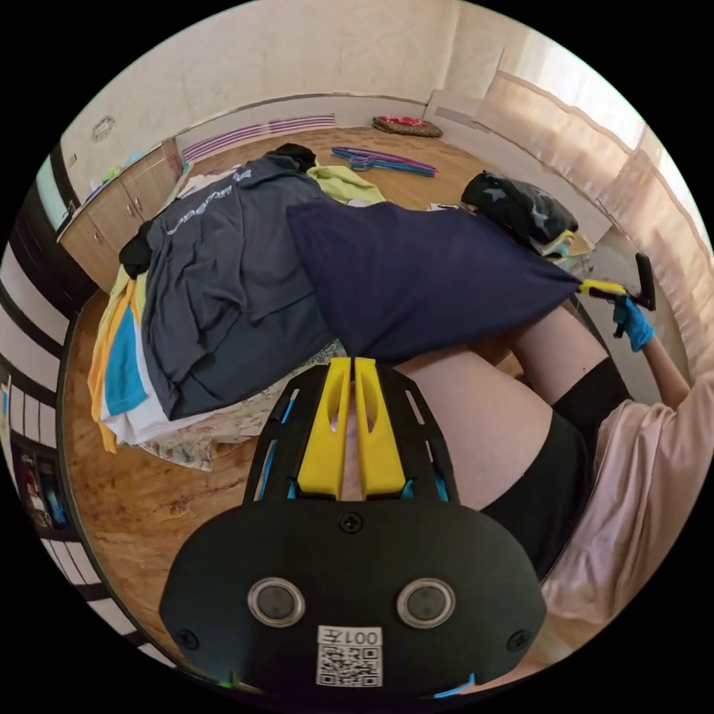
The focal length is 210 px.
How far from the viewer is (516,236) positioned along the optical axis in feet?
1.40

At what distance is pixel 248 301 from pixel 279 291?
0.05 meters

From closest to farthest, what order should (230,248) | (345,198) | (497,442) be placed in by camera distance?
(497,442), (230,248), (345,198)

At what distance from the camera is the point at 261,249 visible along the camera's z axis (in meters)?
0.28

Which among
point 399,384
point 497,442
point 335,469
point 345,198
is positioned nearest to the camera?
point 335,469

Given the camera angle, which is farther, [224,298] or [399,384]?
[224,298]

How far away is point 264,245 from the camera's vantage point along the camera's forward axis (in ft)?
0.94

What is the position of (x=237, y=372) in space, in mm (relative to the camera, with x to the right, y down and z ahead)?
(-171, 15, 260)

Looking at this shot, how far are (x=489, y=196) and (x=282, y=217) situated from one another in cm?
55.5

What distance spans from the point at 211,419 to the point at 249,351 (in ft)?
0.49

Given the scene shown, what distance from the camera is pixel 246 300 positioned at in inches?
9.59

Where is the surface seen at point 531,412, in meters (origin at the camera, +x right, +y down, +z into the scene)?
(0.205, 0.061, 0.198)

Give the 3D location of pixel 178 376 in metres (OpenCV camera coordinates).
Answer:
(-0.261, 0.022, 0.230)

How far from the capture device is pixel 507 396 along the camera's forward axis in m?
0.21

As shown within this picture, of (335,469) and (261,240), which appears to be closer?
(335,469)

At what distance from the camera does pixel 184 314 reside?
23.5cm

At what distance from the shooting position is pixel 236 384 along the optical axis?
0.855 ft

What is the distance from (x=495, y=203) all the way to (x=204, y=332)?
0.74m

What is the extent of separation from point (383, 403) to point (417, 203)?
23.59 inches

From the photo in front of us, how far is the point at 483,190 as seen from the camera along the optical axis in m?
0.42

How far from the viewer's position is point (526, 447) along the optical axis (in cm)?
17.2

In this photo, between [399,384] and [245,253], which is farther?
[245,253]

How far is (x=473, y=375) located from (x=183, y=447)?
24.63 inches
